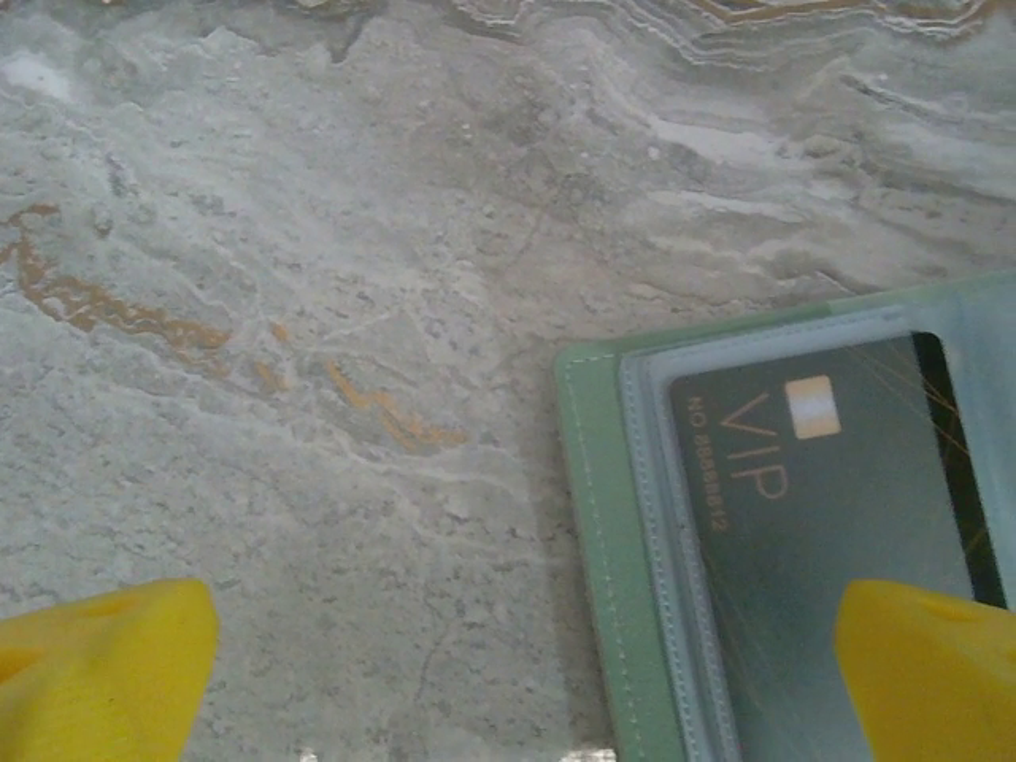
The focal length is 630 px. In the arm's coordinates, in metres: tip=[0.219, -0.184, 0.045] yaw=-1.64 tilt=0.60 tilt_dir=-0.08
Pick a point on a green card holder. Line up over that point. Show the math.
Green card holder: pixel (661, 673)
Spot straight below the gripper: (523, 581)
Gap right in the image ≈ 0.025 m
Gap up in the image ≈ -0.015 m
Image right, in the arm's axes = (cos(yaw), sin(yaw)) = (cos(-1.64), sin(-1.64)) = (-0.069, -0.998)
Image up, in the arm's axes = (-sin(yaw), cos(yaw)) = (0.998, -0.069)
Move = gap right × image right + gap up × image up = 0.025 × (-0.069, -0.998) + (-0.015) × (0.998, -0.069) = (-0.017, -0.024) m
New position = tip + move = (0.219, -0.184) + (-0.017, -0.024) = (0.202, -0.208) m
Length of the move = √((-0.017)² + (-0.024)²) = 0.029 m
Lined up already (within 0.02 m)? 0.029 ≥ 0.02, so no
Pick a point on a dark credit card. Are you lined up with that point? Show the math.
Dark credit card: pixel (827, 464)
Spot straight below the gripper: (523, 581)
Gap right in the image ≈ 0.057 m
Gap up in the image ≈ 0.023 m
Image right, in the arm's axes = (cos(yaw), sin(yaw)) = (cos(-1.64), sin(-1.64)) = (-0.069, -0.998)
Image up, in the arm's axes = (-sin(yaw), cos(yaw)) = (0.998, -0.069)
Move = gap right × image right + gap up × image up = 0.057 × (-0.069, -0.998) + 0.023 × (0.998, -0.069) = (0.019, -0.058) m
New position = tip + move = (0.219, -0.184) + (0.019, -0.058) = (0.238, -0.242) m
Length of the move = √(0.019² + (-0.058)²) = 0.061 m
Lined up (within 0.02 m)? 0.061 ≥ 0.02, so no
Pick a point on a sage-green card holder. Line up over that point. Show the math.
Sage-green card holder: pixel (764, 461)
Spot straight below the gripper: (523, 581)
Gap right in the image ≈ 0.045 m
Gap up in the image ≈ 0.023 m
Image right, in the arm's axes = (cos(yaw), sin(yaw)) = (cos(-1.64), sin(-1.64)) = (-0.069, -0.998)
Image up, in the arm's axes = (-sin(yaw), cos(yaw)) = (0.998, -0.069)
Move = gap right × image right + gap up × image up = 0.045 × (-0.069, -0.998) + 0.023 × (0.998, -0.069) = (0.020, -0.046) m
New position = tip + move = (0.219, -0.184) + (0.020, -0.046) = (0.239, -0.230) m
Length of the move = √(0.020² + (-0.046)²) = 0.050 m
Lined up already (within 0.02 m)? 0.050 ≥ 0.02, so no
